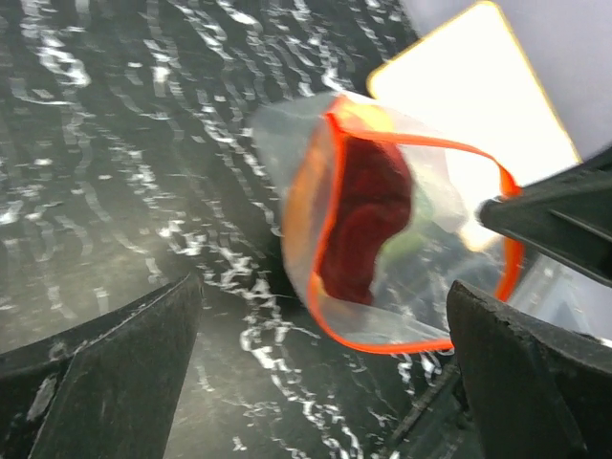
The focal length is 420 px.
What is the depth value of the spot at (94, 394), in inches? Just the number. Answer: 3.3
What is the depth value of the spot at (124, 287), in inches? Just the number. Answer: 14.8
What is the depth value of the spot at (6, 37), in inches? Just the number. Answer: 14.7
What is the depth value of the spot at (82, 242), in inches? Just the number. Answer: 14.5
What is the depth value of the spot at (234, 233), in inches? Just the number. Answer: 17.4
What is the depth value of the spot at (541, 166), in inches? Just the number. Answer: 22.9
